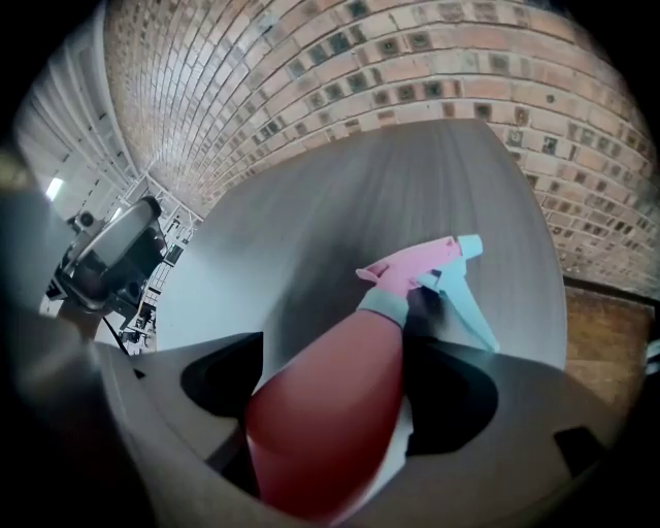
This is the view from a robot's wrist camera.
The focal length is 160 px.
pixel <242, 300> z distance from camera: 0.219 m
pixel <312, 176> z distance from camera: 0.310 m
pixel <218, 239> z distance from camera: 0.410 m
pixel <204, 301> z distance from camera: 0.280 m
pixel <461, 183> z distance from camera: 0.145 m
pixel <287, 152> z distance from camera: 0.585 m
